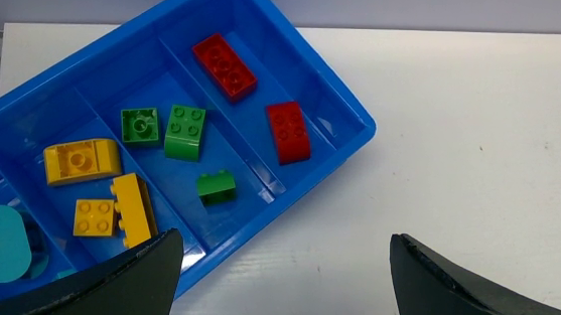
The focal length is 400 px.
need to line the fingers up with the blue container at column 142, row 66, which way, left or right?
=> Left.
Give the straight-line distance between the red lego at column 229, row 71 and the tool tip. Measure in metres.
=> ~0.280 m.
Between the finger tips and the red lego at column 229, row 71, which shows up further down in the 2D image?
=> The finger tips.
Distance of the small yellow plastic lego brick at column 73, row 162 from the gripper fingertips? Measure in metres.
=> ~0.280 m.
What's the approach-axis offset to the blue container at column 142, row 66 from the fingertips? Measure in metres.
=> ~0.236 m.
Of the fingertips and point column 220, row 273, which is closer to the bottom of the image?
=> Point column 220, row 273.
